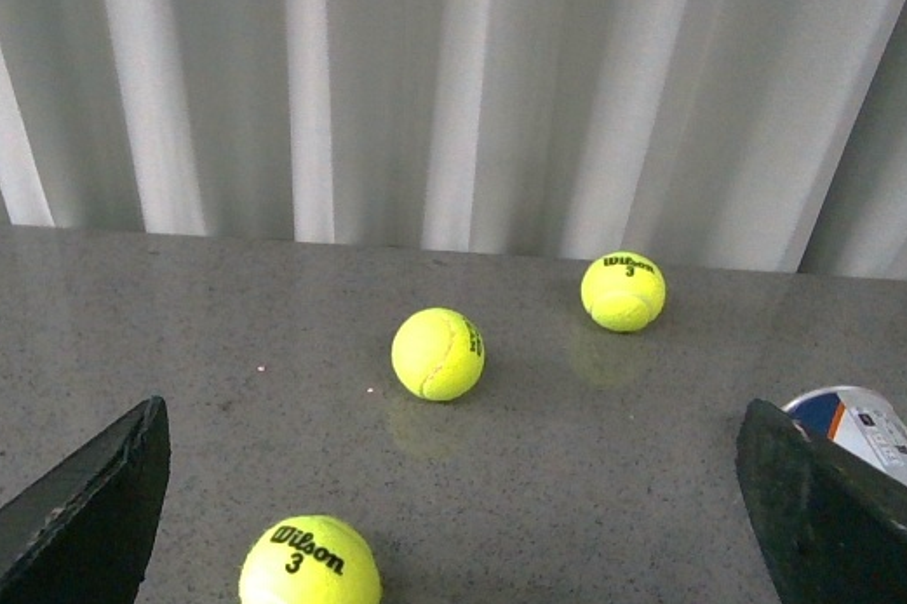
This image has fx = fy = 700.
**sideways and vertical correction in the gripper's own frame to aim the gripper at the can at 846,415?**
26.7 cm right / 20.5 cm down.

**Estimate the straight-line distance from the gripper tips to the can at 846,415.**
41.2 cm.

